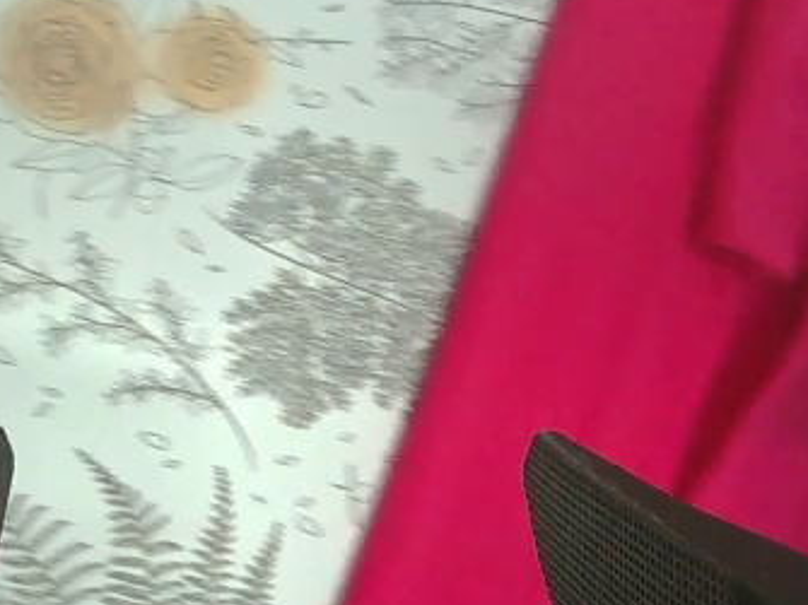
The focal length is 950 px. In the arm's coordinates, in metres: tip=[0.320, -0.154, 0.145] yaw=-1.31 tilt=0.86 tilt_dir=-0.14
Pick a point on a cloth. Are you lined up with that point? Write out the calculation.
Cloth: at (765, 124)
Spot straight below the gripper: (79, 359)
Offset right in the picture ≈ 0.245 m
Offset up in the picture ≈ 0.075 m
Picture right, in the arm's axes = (cos(yaw), sin(yaw)) = (cos(-1.31), sin(-1.31)) = (0.258, -0.966)
Picture up, in the arm's axes = (-sin(yaw), cos(yaw)) = (0.966, 0.258)
Move = offset right × picture right + offset up × picture up = 0.245 × (0.258, -0.966) + 0.075 × (0.966, 0.258) = (0.136, -0.217) m
New position = tip + move = (0.320, -0.154) + (0.136, -0.217) = (0.456, -0.371) m
Distance to move = √(0.136² + (-0.217)²) = 0.256 m
Lined up (within 0.02 m)? 0.256 ≥ 0.02, so no
